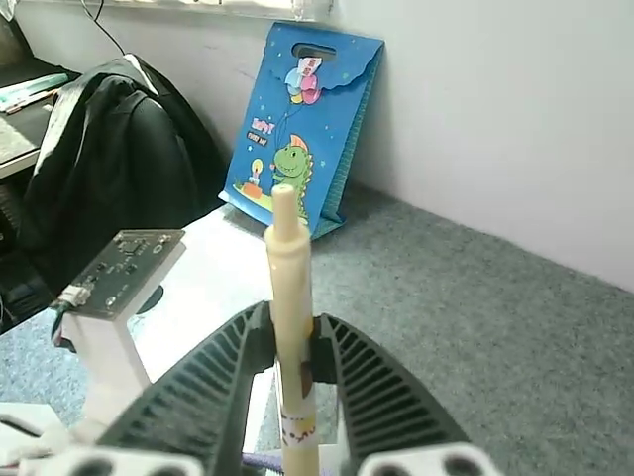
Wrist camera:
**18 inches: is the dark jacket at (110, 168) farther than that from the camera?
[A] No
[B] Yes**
B

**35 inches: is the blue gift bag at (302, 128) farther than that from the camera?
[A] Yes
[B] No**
B

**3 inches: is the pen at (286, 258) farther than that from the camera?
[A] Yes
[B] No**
A

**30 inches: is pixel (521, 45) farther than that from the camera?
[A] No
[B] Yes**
A

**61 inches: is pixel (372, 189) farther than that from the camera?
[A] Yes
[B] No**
B

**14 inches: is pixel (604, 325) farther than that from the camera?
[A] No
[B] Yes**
B

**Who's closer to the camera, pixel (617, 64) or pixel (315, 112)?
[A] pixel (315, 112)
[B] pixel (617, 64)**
B

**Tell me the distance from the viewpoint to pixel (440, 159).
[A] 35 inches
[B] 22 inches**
B

